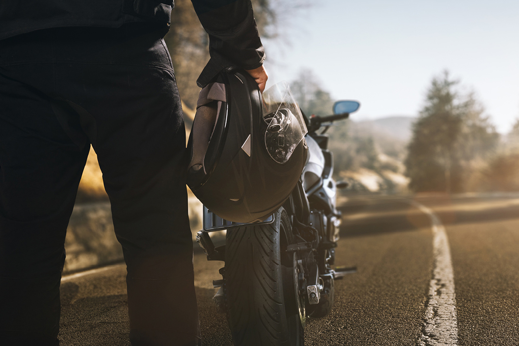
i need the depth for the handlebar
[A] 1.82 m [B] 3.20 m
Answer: [B] 3.20 m
